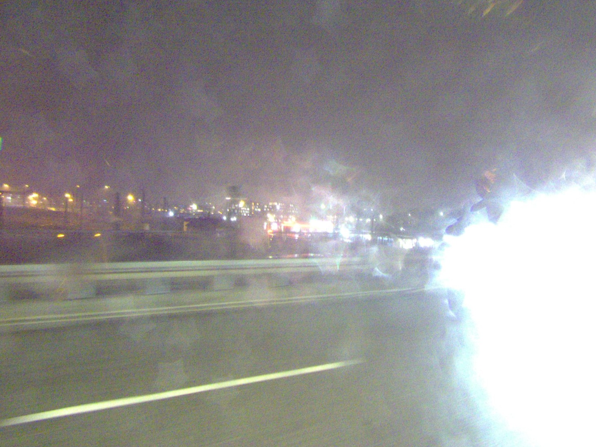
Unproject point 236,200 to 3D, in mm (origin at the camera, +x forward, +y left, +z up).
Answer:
(22373, 3417, 1220)

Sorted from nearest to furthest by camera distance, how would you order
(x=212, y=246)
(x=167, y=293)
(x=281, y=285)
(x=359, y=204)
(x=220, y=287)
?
1. (x=167, y=293)
2. (x=220, y=287)
3. (x=281, y=285)
4. (x=212, y=246)
5. (x=359, y=204)

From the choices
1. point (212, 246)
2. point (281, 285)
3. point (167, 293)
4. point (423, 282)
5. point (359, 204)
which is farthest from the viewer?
point (359, 204)

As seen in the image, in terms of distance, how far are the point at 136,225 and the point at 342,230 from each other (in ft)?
20.7

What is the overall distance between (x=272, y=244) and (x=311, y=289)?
360 centimetres

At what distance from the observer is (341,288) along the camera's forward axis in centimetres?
906

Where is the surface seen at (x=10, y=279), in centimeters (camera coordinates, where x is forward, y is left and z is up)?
(649, 466, -88)

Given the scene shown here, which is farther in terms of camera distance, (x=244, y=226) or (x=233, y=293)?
(x=244, y=226)

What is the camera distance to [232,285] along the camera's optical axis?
8597mm

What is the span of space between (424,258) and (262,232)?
4.64m

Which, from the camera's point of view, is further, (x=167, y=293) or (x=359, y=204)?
(x=359, y=204)

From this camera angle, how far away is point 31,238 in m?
9.17

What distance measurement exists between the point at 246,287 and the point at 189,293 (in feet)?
3.88

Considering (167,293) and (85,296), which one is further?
(167,293)

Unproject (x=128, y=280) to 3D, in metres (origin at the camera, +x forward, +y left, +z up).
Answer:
(8.34, 3.52, -1.14)

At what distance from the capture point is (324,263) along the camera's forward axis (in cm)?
931

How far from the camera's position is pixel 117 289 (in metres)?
7.74

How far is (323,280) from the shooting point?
9477mm

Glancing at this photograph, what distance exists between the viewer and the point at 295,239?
12400mm

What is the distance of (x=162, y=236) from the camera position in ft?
34.4

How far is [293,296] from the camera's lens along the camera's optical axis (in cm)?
815

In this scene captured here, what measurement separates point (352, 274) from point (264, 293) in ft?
10.1

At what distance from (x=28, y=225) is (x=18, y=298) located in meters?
2.97
